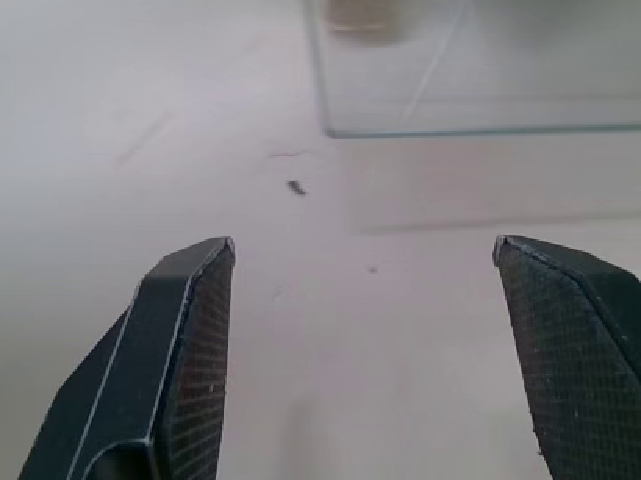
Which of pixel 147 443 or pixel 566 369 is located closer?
pixel 147 443

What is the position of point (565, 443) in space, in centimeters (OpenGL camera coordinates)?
(3.1, -2.6, -8.0)

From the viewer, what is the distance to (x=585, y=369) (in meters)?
0.075

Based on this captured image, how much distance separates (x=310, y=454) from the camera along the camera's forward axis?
134 mm

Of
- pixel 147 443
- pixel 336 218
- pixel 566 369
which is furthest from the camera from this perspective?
pixel 336 218

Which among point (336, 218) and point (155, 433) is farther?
point (336, 218)

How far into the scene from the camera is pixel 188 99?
0.186 m

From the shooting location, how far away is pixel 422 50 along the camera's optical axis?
21.0cm

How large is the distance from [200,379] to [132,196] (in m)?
0.106

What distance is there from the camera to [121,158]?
17.3 cm

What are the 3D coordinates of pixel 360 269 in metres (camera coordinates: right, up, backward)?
(0.010, -0.008, -0.167)

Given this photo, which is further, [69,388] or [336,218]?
[336,218]

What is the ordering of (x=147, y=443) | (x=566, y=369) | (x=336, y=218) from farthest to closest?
(x=336, y=218) > (x=566, y=369) > (x=147, y=443)

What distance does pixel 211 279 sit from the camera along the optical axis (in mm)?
82

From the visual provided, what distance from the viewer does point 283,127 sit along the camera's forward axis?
7.42 inches

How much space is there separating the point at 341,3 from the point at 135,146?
0.292 feet

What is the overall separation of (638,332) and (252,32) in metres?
0.164

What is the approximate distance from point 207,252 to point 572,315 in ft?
0.162

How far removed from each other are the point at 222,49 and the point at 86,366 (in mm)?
151

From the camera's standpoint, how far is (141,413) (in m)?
0.060

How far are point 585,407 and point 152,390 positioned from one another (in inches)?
1.96

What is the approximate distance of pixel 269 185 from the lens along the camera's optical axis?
17.9cm

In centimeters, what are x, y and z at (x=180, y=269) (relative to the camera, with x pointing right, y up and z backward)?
(-1.8, -0.4, -7.9)
